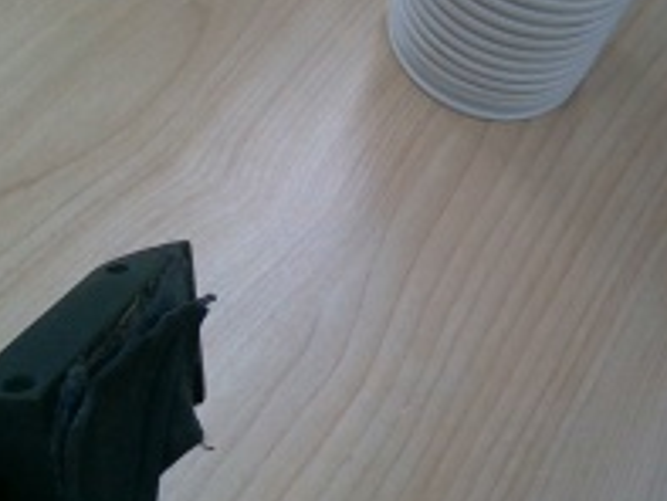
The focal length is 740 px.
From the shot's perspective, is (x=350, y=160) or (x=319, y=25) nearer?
(x=350, y=160)

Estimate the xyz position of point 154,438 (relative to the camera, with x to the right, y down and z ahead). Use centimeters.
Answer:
(-2.0, 2.1, 8.4)

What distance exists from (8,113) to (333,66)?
0.328 feet

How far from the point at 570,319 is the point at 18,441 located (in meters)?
0.181

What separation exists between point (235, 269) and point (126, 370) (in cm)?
13.7

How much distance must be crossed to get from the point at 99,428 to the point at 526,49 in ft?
0.580

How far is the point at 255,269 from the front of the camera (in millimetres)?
215

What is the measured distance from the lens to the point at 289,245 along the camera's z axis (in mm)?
219

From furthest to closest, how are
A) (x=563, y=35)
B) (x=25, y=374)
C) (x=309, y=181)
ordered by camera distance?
(x=309, y=181) > (x=563, y=35) > (x=25, y=374)

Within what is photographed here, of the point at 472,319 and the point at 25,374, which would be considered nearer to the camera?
the point at 25,374

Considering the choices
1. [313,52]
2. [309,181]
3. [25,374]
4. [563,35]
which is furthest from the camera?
[313,52]

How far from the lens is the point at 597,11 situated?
7.91 inches

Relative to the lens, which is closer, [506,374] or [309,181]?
[506,374]

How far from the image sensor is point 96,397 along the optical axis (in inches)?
2.84

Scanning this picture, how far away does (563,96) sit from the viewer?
24.3 cm

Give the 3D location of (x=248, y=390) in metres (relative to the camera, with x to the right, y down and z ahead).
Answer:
(-0.022, 0.038, 0.200)

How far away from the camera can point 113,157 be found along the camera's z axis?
0.740 feet

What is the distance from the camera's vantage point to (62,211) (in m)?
0.217

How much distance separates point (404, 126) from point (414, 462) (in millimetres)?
107

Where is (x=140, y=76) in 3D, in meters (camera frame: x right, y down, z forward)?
(-0.059, -0.054, 0.238)

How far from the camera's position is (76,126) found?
229mm

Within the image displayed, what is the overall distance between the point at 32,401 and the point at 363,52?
8.10 inches

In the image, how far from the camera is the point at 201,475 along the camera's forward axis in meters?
0.190
